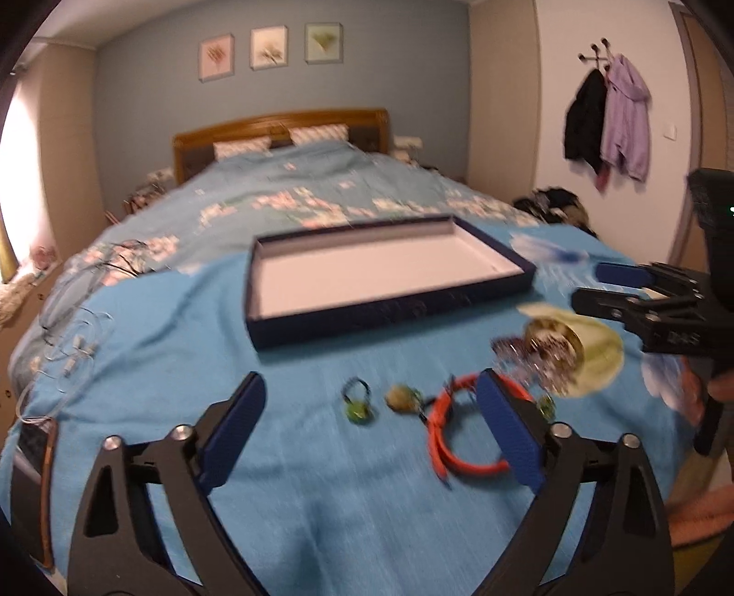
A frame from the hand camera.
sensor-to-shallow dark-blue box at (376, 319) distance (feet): 0.8
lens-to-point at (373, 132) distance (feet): 6.7
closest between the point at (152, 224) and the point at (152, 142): point at (152, 224)
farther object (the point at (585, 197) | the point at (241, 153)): point at (241, 153)
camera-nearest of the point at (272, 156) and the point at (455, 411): point at (455, 411)
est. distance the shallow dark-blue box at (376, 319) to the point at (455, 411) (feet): 0.3
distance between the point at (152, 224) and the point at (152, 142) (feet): 5.3
